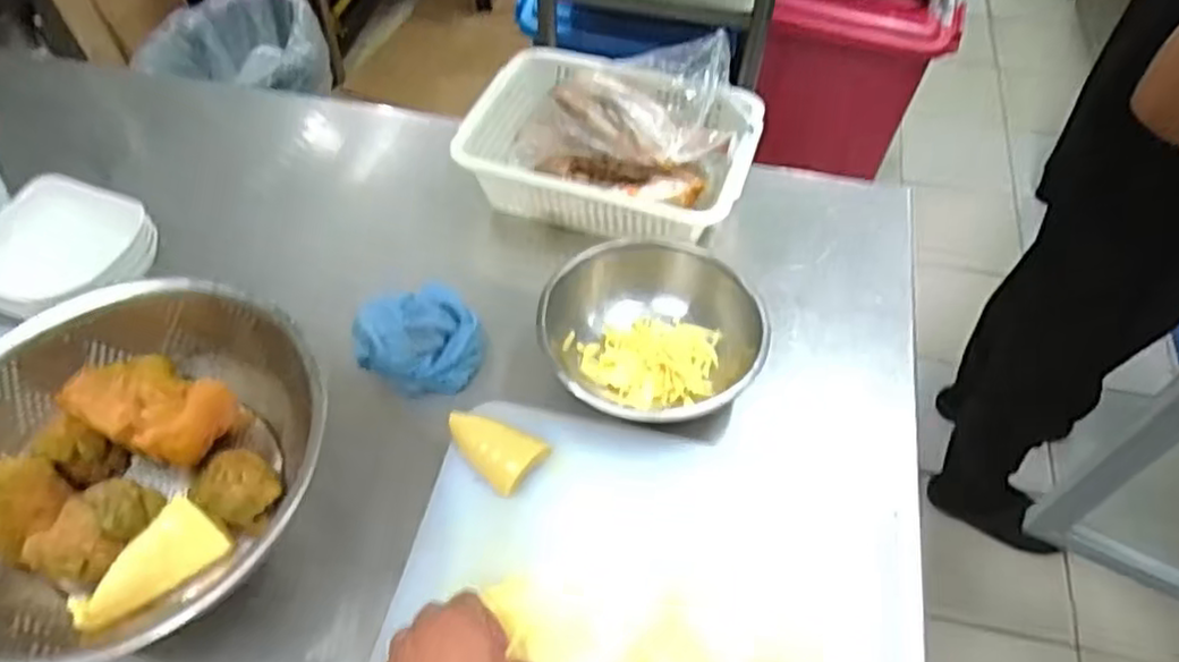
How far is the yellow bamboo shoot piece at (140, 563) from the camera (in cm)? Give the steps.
Edges: (80, 632), (204, 512)
Actual size ≈ 12.3 cm
Apparent size = √((204 − 80)² + (632 − 512)²) = 173 px
Focal length ≈ 780 px
Depth = focal length × actual size ÷ apparent size = 780 × 12.3 ÷ 173 = 55.5 cm
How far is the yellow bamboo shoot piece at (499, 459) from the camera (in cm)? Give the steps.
Edges: (451, 412), (524, 477)
Actual size ≈ 8.7 cm
Apparent size = √((524 − 451)² + (477 − 412)²) = 98 px
Depth = focal length × actual size ÷ apparent size = 780 × 8.7 ÷ 98 = 69.2 cm
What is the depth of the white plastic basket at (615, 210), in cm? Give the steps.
Edges: (461, 121), (745, 182)
Actual size ≈ 33.4 cm
Apparent size = √((745 − 461)² + (182 − 121)²) = 290 px
Depth = focal length × actual size ÷ apparent size = 780 × 33.4 ÷ 290 = 89.8 cm
